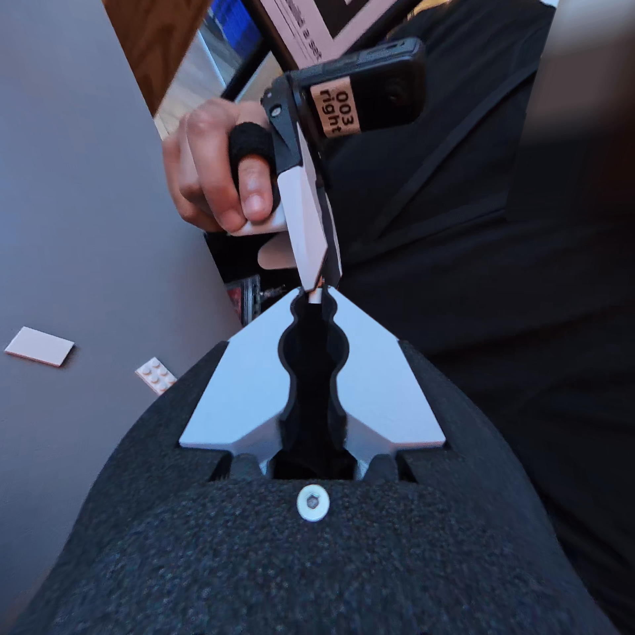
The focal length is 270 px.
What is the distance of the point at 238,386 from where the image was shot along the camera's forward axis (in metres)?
0.078

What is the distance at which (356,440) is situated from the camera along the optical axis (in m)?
0.071

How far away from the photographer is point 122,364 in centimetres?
18.4

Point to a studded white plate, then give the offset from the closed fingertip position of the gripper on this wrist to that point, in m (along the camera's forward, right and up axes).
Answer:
(156, 375), offset (0.042, -0.117, -0.057)

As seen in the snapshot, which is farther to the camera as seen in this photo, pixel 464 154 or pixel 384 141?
pixel 384 141

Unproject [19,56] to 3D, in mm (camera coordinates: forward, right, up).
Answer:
(216, -242, 211)

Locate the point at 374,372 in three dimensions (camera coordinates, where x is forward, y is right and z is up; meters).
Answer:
(0.083, 0.018, -0.017)

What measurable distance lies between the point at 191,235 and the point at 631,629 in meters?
0.451

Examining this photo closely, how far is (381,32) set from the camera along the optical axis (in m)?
0.412

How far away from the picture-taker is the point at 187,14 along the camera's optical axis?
551 mm

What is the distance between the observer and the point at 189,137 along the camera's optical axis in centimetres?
15.0

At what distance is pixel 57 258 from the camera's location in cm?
18.0

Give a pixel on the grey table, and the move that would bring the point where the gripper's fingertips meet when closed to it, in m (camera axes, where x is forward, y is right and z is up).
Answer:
[86, 240], offset (0.045, -0.172, 0.043)

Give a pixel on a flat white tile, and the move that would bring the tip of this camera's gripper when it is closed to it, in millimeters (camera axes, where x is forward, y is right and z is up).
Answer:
(39, 346), offset (1, -161, -31)

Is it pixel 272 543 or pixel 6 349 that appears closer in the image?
pixel 272 543

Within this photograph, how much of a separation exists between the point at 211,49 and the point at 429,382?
3184 millimetres

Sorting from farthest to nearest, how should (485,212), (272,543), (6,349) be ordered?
(485,212), (6,349), (272,543)

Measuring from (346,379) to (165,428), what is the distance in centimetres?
5.0

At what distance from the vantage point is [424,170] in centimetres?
26.0
